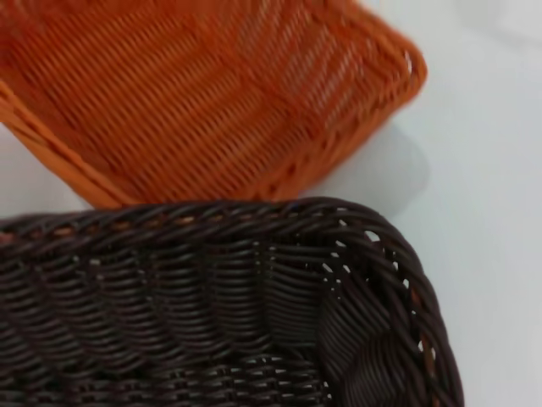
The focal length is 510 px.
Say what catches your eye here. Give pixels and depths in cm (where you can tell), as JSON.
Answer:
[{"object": "brown basket", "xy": [212, 315]}, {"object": "orange basket", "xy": [212, 94], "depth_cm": 41.5}]

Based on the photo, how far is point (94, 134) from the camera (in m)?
0.380

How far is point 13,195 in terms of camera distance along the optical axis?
35.2 cm

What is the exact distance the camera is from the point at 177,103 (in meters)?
0.406

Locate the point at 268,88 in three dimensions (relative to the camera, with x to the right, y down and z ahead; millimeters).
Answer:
(-6, -95, 422)

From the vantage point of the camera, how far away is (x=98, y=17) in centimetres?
43.7

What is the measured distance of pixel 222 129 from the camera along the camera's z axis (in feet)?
1.310

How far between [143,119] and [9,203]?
11.0 cm

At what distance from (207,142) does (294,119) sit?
7.3cm

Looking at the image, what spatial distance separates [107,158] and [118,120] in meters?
0.035

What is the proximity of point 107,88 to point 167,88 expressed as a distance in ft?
0.148

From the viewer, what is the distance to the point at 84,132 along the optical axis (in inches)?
14.95

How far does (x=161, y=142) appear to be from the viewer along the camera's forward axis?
0.385 m

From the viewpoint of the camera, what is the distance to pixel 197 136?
39.3 cm

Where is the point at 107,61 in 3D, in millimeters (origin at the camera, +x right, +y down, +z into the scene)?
(-136, -115, 417)
